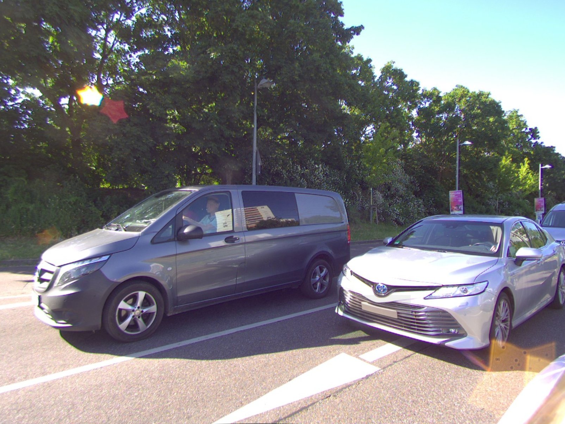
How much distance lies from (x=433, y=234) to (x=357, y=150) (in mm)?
23750

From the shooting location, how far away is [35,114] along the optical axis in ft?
35.0

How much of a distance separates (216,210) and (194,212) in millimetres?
763

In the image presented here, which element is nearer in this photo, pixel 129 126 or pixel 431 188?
pixel 129 126

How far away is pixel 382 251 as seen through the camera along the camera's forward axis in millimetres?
4839

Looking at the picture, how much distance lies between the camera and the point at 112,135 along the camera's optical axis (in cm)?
1222

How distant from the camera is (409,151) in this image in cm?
3064

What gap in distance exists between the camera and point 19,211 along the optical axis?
11345 millimetres

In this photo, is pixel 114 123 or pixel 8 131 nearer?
pixel 114 123

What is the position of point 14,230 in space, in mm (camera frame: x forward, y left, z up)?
(10815, 8682, -564)

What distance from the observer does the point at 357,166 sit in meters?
26.5

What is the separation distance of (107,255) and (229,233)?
1585 millimetres

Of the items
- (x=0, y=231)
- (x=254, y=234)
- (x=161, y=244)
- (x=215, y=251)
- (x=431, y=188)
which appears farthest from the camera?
(x=431, y=188)

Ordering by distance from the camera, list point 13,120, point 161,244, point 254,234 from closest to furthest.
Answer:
point 161,244 < point 254,234 < point 13,120

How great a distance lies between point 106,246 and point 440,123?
29671mm

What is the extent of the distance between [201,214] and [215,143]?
7917 millimetres

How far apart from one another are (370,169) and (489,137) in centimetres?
1174

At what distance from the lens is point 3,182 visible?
12.0 m

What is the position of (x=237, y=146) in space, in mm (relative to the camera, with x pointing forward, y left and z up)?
(16653, 2166, 3036)

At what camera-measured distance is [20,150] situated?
14114 millimetres

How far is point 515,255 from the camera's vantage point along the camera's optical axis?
448 cm

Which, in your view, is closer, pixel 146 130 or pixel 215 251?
pixel 215 251

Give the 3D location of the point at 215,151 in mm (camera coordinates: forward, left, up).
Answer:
(13744, 2684, 2298)
